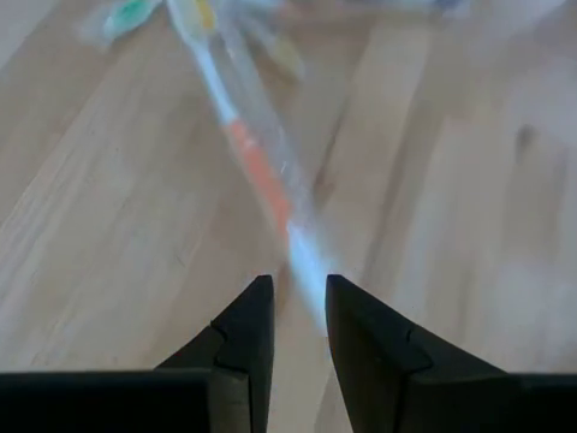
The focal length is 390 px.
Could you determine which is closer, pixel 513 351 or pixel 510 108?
pixel 513 351

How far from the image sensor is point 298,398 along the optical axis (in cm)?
20.4

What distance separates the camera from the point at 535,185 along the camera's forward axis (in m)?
0.307

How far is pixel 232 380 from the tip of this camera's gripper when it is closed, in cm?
6.5

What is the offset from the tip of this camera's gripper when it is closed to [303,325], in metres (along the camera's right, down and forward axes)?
(0.006, 0.040, 0.107)

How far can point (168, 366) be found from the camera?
60mm

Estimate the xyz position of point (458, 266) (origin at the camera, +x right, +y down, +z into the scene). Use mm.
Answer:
(111, 33, 262)

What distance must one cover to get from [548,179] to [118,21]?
329mm

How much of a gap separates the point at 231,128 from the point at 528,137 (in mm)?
239

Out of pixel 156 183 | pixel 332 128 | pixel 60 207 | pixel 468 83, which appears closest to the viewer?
pixel 60 207

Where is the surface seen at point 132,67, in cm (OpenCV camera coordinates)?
(-9.3, -8.9, 22.6)

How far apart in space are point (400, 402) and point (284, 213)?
0.569ft

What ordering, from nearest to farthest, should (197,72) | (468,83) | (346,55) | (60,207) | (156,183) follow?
(60,207) → (156,183) → (197,72) → (346,55) → (468,83)

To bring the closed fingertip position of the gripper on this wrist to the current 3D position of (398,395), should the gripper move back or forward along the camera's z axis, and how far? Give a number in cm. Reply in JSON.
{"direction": "back", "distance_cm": 4.7}

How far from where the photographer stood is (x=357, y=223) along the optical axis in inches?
9.70

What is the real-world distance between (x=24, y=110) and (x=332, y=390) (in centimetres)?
22.5

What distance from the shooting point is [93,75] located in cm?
21.7

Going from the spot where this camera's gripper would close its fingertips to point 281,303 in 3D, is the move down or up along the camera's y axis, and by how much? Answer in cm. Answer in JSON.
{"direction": "down", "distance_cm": 2.8}

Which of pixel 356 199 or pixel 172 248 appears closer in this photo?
pixel 172 248

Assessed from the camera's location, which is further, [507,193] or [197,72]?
[507,193]

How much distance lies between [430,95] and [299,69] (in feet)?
0.341

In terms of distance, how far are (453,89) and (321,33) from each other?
0.112 m

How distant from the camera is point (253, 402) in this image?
0.060 metres

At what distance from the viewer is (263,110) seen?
0.247 metres

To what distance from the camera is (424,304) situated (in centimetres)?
24.6

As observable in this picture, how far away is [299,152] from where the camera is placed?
24.7 cm

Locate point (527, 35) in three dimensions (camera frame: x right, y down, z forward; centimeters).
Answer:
(21.0, -16.0, 35.8)
